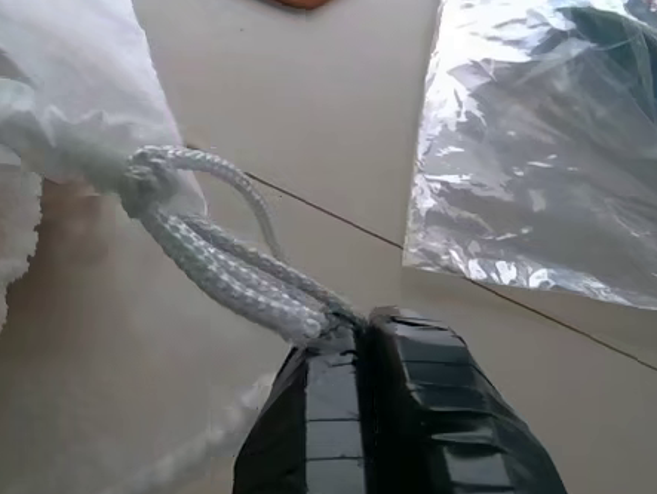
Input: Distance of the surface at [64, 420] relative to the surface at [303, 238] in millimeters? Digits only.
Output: 103
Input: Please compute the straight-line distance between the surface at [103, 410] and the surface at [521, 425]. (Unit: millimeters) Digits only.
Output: 119
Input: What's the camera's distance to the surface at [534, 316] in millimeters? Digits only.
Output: 211
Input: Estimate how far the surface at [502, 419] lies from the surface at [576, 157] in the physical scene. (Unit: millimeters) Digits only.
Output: 222
